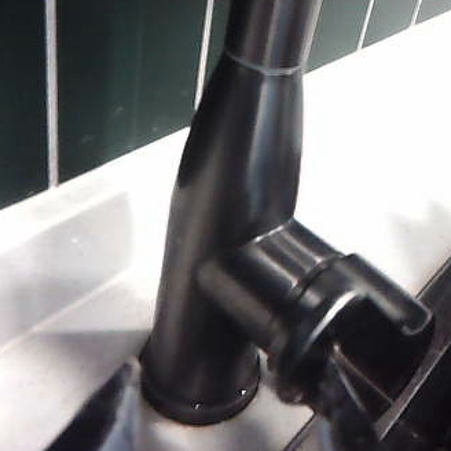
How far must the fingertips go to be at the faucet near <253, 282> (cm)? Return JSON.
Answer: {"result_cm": 9.1}
